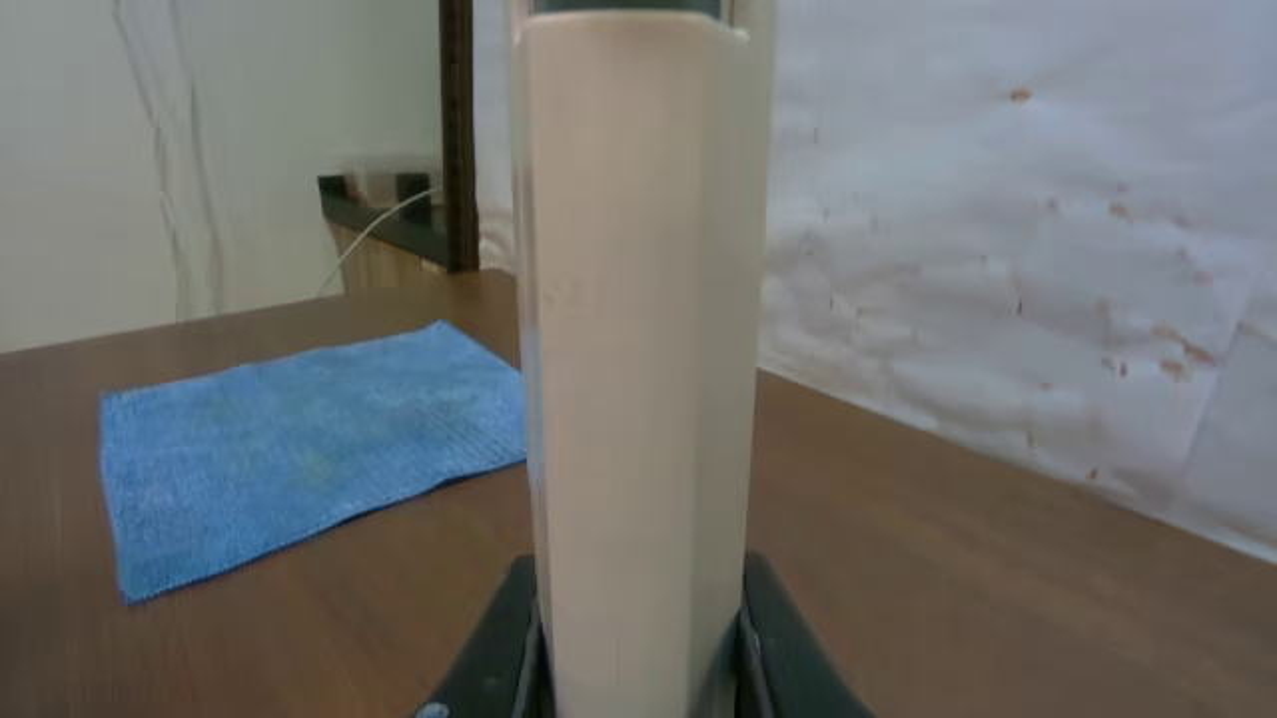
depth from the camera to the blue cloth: 433 mm.
